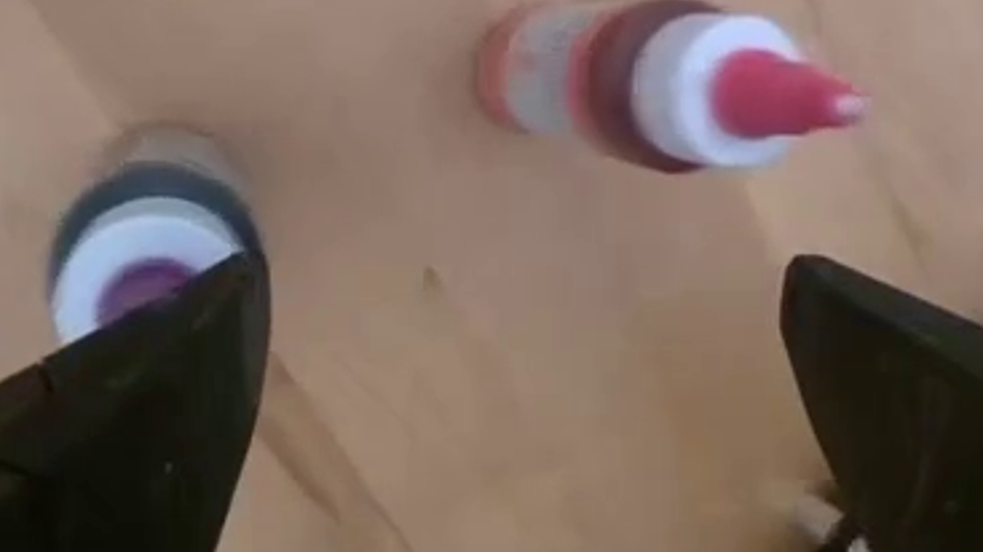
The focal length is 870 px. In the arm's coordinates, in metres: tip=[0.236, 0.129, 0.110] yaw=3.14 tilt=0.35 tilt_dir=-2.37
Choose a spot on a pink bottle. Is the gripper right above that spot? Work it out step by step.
Pink bottle: at (641, 84)
Going straight down, the gripper lands at: (386, 167)
Offset right in the image: about 0.034 m
Offset up in the image: about 0.025 m
Image right, in the arm's axes = (cos(yaw), sin(yaw)) = (cos(3.14), sin(3.14)) = (-1.000, 0.002)
Image up, in the arm's axes = (-sin(yaw), cos(yaw)) = (-0.002, -1.000)
Move = offset right * image right + offset up * image up = 0.034 * (-1.000, 0.002) + 0.025 * (-0.002, -1.000) = (-0.034, -0.025) m
New position = tip + move = (0.236, 0.129) + (-0.034, -0.025) = (0.202, 0.104) m
Length of the move = sqrt((-0.034)^2 + (-0.025)^2) = 0.042 m
Lined up (within 0.02 m)? 0.042 >= 0.02, so no
